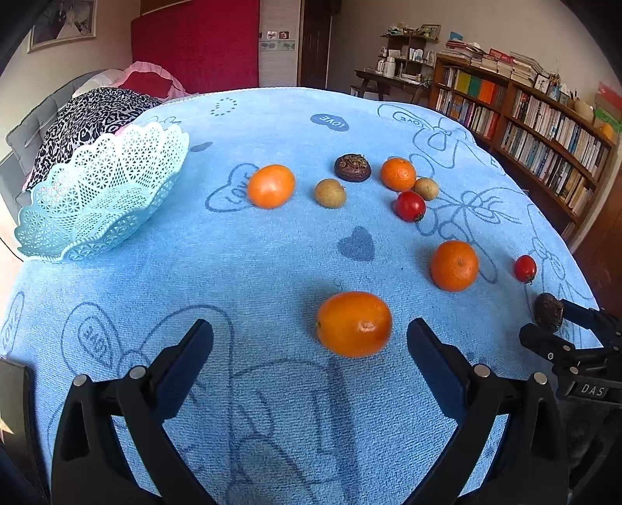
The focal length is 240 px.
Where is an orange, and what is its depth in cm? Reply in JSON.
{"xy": [354, 323], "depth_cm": 11.3}
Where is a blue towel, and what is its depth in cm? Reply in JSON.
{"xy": [253, 253], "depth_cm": 17.3}
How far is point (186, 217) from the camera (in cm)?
19.3
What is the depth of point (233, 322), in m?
0.137
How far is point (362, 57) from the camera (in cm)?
280.4
